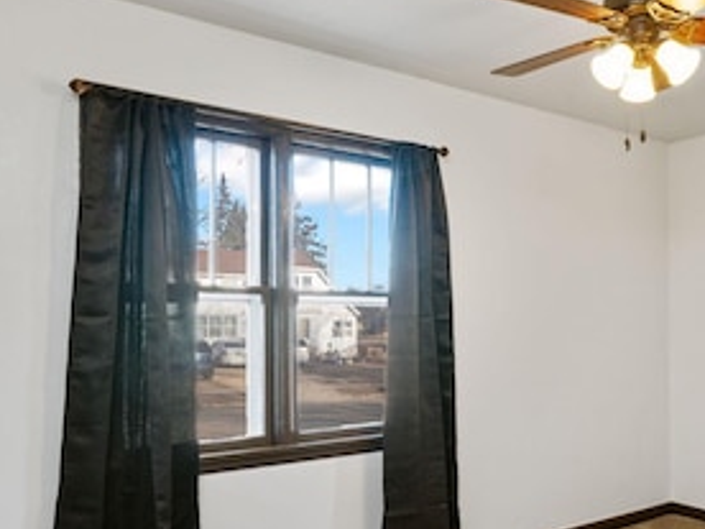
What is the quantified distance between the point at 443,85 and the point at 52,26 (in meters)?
1.76

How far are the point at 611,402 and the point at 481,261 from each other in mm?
1318

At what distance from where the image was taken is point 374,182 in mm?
3945

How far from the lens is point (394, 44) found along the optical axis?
3.55 meters

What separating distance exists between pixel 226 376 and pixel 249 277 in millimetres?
445

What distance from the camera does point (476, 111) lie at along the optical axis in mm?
4158

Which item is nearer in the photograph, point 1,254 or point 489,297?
point 1,254

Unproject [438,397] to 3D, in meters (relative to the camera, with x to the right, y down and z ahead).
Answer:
(0.42, 0.64, 3.67)

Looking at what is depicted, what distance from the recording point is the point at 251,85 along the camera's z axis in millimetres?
3529

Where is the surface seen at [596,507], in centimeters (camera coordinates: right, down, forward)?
(148, 148, 440)

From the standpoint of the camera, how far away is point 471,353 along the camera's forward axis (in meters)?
4.03

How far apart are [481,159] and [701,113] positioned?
4.37ft

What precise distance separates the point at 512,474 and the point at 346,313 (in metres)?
1.30

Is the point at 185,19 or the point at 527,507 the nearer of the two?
the point at 185,19

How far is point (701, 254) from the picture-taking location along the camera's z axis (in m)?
4.65

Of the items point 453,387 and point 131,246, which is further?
point 453,387

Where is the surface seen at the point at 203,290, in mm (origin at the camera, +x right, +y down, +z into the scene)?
(-587, 122, 3408)

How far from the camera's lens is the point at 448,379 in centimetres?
375

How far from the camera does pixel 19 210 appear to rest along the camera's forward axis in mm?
3048

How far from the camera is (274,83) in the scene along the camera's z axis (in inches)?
141

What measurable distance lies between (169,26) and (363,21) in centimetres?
76
